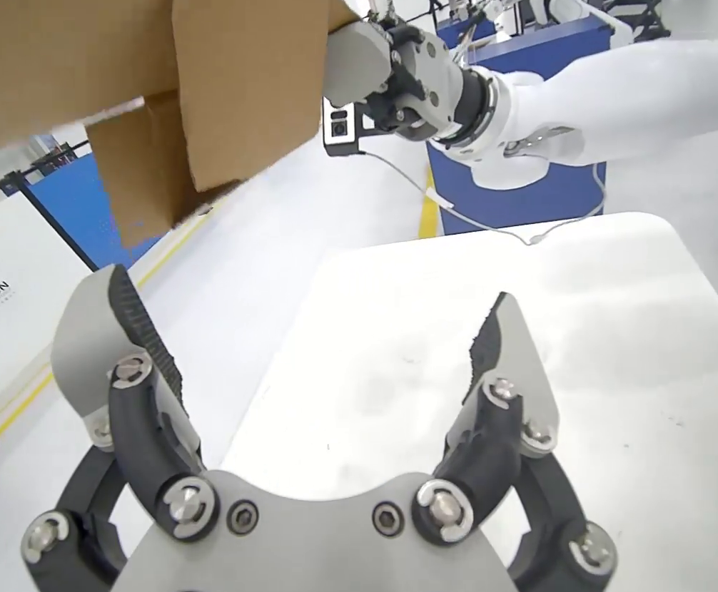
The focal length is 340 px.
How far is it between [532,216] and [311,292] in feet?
4.011

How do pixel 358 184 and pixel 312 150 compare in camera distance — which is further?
pixel 312 150

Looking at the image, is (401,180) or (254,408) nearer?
(254,408)

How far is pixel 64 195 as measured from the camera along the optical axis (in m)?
2.195

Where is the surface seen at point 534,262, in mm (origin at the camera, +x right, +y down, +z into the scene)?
(273, -53, 562)

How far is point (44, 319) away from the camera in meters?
1.984

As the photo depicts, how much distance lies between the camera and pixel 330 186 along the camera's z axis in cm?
298.3

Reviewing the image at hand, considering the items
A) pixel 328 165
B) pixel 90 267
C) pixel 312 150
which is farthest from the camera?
pixel 312 150

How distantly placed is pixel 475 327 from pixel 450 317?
0.126 ft

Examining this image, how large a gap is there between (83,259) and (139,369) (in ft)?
9.789

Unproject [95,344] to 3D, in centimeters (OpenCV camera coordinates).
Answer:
(-6.8, 1.3, 7.9)

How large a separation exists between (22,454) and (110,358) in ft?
7.342

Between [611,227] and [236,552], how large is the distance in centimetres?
67.8

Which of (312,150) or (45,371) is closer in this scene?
(45,371)

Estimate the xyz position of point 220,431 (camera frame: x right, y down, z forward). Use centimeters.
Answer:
(-55.6, 54.7, 133.0)

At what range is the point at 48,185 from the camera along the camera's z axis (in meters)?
2.094

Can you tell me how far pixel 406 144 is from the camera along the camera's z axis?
124.04 inches

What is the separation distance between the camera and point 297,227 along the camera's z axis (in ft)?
8.410

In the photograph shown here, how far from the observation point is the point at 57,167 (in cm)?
216.1

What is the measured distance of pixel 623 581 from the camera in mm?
273

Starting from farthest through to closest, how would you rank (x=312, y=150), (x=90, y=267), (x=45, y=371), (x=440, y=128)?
(x=312, y=150)
(x=90, y=267)
(x=45, y=371)
(x=440, y=128)

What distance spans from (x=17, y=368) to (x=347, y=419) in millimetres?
2513

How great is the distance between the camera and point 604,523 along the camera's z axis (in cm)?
30.6
